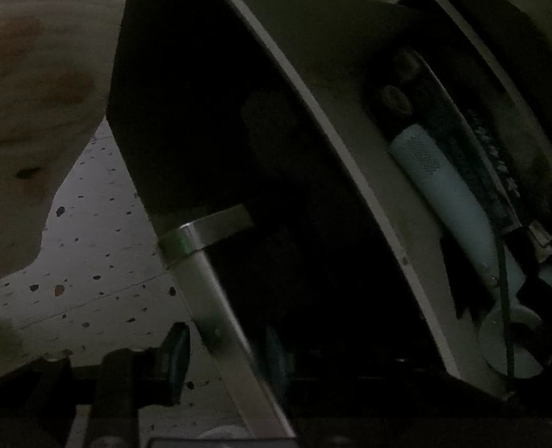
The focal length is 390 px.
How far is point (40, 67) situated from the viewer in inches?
7.55

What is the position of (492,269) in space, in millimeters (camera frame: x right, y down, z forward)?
(174, 34, 277)

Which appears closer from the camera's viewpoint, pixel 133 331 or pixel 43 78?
pixel 43 78

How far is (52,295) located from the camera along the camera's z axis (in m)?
0.52

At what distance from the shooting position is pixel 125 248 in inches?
24.05

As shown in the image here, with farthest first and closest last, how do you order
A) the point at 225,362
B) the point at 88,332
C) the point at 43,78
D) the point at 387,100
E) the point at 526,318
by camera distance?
the point at 88,332 → the point at 387,100 → the point at 526,318 → the point at 43,78 → the point at 225,362

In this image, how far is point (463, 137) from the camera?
291 mm

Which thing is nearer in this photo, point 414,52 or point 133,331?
point 414,52

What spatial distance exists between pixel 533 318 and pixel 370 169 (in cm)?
18.0

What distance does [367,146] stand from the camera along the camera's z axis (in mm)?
313

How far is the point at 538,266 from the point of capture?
0.27 meters

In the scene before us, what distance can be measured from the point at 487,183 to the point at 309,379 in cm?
26.7

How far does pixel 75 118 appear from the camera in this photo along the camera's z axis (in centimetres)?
25.1

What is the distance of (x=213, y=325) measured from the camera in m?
0.12

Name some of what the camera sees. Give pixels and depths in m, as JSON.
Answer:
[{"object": "blue tube", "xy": [447, 190], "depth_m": 0.296}, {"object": "metal drawer handle", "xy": [222, 295], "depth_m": 0.113}]

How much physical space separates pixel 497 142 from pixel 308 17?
182mm

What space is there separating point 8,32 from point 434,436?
24.6cm

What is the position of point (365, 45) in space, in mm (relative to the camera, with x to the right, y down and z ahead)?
(80, -154, 308)
